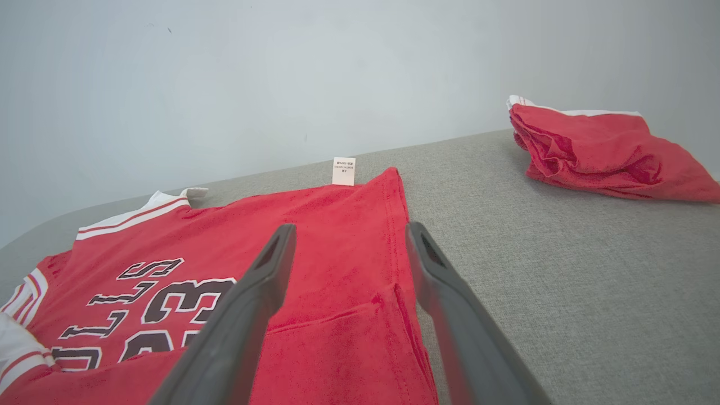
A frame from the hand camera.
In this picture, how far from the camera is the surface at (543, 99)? roughly 529 mm
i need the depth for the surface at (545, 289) roughly 184 mm
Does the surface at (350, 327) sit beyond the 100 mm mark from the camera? yes
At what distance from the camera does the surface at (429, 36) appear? roughly 482 mm
